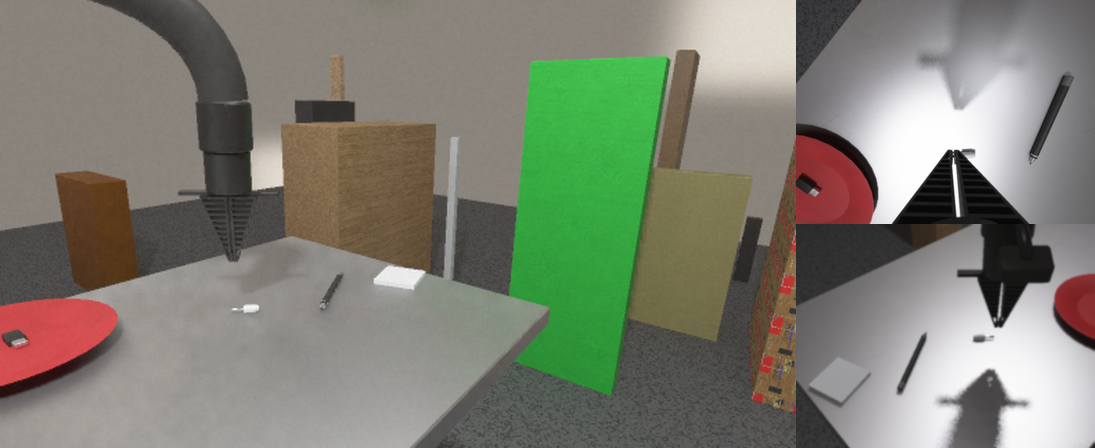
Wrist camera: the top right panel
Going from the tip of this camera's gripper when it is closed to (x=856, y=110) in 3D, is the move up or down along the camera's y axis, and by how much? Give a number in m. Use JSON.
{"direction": "up", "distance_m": 0.049}

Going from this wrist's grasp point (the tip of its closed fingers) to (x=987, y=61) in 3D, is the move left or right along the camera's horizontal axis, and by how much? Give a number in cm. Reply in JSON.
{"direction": "right", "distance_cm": 4.9}

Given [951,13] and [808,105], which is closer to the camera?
[951,13]

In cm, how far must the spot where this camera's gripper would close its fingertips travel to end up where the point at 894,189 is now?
15.7

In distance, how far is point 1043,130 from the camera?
0.750ft

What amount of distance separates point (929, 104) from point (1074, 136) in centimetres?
22.8

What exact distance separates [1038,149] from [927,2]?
257mm

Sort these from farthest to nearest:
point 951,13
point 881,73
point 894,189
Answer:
point 894,189 > point 881,73 > point 951,13

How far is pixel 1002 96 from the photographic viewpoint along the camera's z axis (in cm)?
22.6

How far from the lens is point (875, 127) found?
0.241m

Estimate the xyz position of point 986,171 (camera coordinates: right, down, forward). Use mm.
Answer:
(68, 98, 257)

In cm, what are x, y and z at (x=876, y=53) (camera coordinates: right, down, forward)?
(-9.5, -8.1, 21.4)

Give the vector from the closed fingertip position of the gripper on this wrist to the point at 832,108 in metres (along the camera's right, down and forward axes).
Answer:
(-0.179, -0.052, 0.058)

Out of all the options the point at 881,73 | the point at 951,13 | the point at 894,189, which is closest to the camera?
the point at 951,13

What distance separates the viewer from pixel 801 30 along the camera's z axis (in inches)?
38.53

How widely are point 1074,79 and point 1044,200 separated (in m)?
0.205

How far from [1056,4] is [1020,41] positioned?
59 millimetres

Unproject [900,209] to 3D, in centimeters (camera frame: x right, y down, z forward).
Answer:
(-8.0, 17.4, 27.8)

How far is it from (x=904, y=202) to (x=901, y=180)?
1.74 inches

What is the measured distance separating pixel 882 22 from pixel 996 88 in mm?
177

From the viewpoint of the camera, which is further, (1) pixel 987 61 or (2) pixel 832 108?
(2) pixel 832 108

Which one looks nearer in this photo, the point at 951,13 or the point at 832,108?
the point at 951,13

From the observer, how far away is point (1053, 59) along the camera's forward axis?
21.2 centimetres

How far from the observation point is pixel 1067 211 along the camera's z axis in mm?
274

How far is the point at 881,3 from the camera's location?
0.653 feet

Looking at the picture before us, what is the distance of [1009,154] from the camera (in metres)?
0.248

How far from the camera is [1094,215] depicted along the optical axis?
275mm
